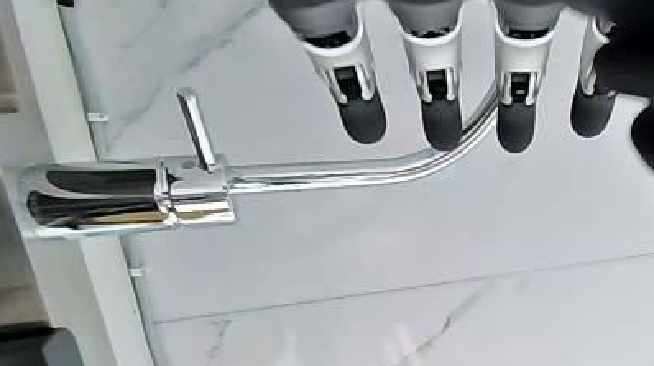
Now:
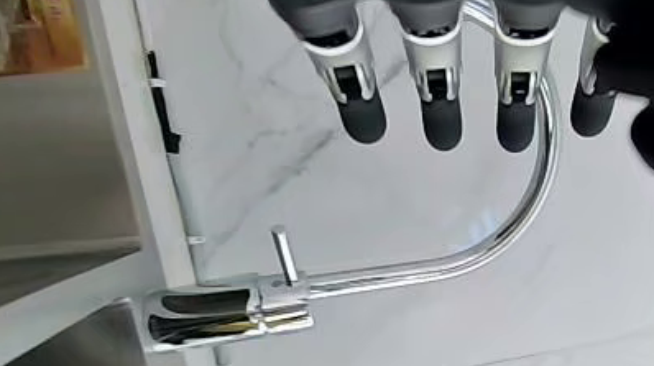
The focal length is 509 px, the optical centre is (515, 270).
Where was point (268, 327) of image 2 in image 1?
[180, 218]
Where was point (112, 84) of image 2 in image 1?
out of view
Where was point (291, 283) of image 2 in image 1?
[207, 166]
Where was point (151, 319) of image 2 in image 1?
[32, 196]
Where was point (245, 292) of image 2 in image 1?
[150, 173]
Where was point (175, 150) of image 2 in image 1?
[68, 2]
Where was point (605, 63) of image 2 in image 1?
on the gripper
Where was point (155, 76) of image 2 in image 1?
out of view
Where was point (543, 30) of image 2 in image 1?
on the gripper
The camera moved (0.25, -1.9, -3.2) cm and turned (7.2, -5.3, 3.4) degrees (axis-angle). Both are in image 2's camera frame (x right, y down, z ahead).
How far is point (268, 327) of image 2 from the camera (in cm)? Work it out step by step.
Match in image 1: (180, 218)
Lens distortion: small
With the camera's turn undone = (180, 218) rotated by (-7.2, 5.3, -3.4) degrees = (244, 301)
Disparity in y = 301 - 327 = -26 px
Pixels from centre = 301 - 270 = 31 px
Depth = (focal length × move down - pixels from centre × move ahead) / disparity = (509 × (-1.9) - 31 × (-3.2)) / (-26) = (-967.1 - (-99.2)) / (-26) = -867.9 / (-26) = 33.4 cm
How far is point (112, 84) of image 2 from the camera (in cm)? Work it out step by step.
Match in image 1: out of view, so can't triangulate
Depth by eye ≈ 32.5 cm
